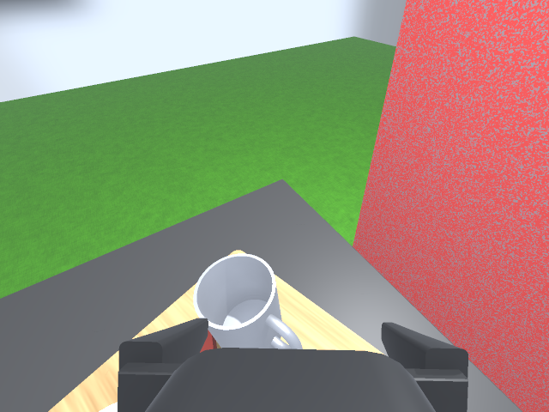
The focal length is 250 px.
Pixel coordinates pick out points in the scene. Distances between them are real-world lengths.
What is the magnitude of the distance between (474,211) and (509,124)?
17.6 centimetres

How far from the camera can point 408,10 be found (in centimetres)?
42.8

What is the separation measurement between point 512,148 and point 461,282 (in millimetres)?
339

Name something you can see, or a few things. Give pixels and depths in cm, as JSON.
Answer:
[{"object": "mug", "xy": [240, 301], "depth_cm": 32.7}]

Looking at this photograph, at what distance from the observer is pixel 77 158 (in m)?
2.307

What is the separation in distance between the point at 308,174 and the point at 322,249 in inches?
60.82

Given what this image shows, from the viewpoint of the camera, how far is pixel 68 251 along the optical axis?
61.62 inches

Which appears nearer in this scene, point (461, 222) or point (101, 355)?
point (101, 355)

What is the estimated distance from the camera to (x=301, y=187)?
5.847 feet

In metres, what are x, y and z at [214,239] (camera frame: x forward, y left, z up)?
(0.417, 0.091, -0.053)

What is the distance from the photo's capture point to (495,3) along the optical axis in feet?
1.054

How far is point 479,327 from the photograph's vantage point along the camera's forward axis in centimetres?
55.7

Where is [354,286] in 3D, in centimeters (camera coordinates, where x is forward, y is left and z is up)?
(33.2, -11.3, -11.0)

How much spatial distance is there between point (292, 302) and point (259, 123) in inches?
95.46

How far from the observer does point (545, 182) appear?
1.130ft

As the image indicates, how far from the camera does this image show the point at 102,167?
217.1cm
